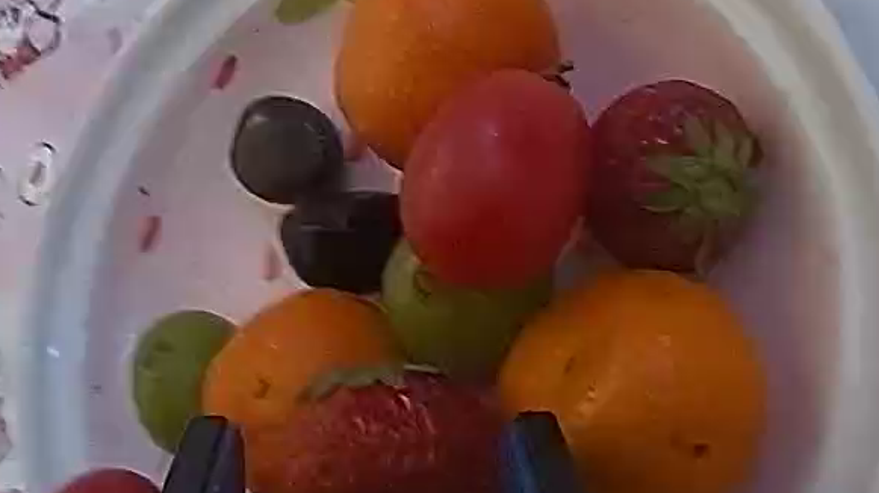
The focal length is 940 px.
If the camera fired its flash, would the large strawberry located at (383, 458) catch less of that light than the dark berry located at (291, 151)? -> no
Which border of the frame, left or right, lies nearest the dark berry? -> left
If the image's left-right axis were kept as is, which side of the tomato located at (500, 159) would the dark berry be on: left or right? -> left
